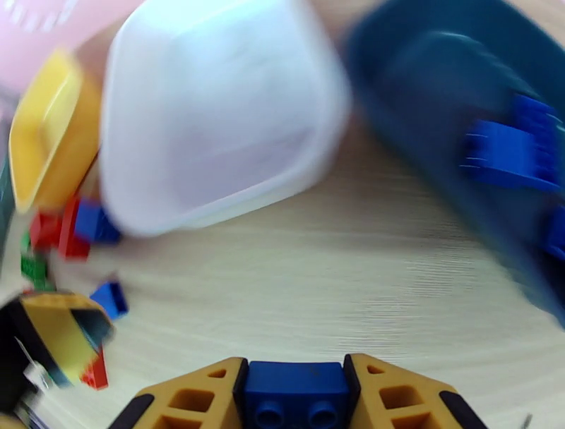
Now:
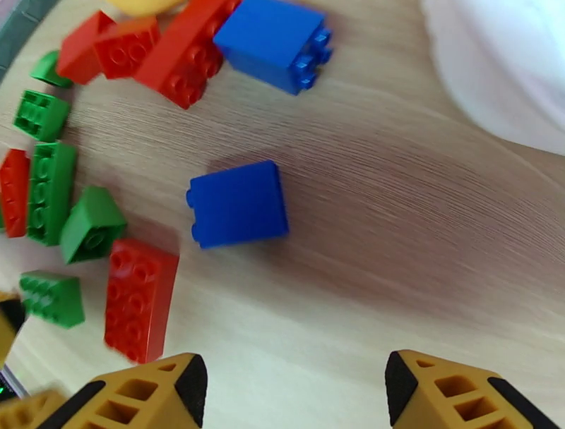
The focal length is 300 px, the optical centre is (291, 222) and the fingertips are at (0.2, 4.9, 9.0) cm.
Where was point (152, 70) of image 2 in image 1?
[62, 246]
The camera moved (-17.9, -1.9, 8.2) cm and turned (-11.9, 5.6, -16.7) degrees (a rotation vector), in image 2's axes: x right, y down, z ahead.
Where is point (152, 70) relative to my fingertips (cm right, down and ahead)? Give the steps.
In image 1: (62, 246)
Lens distortion: too large to triangulate
Depth by eye: about 11.0 cm
Right of the camera: about -6.3 cm
Down from the camera: about -6.9 cm
From the fingertips = (right, down, depth) - fingertips = (-6.3, -6.9, 11.0) - (0.2, 4.9, 9.0) = (-6.5, -11.8, 2.0) cm
Between the fingers? no
